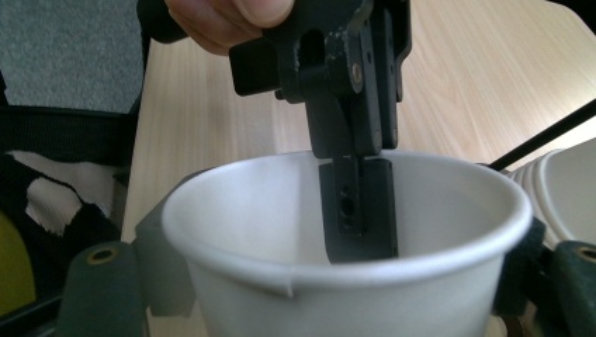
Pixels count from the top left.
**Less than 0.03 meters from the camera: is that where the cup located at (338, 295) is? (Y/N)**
N

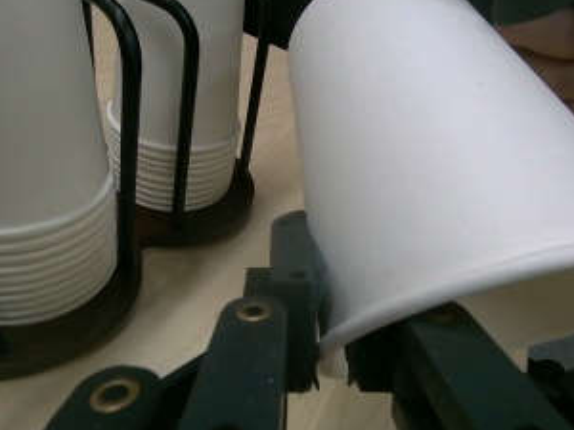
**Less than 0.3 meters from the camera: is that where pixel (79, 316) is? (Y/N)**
Y

